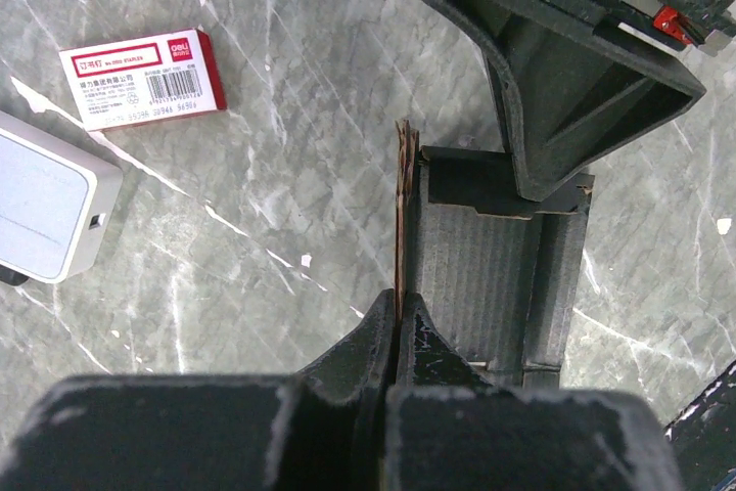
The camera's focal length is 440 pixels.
Does the box at pixel <141, 81> span less than 2 cm in width? Write 1 for yes and 0 for no.
=> 0
Using the wrist camera's axes, express the position of the white barcode label at pixel <175, 84> relative to the box at pixel <141, 81> as left/right, up/down and forward/back distances. Use centimetres. Count right and up and forward as positive.
=> 1.6, -0.1, 0.1
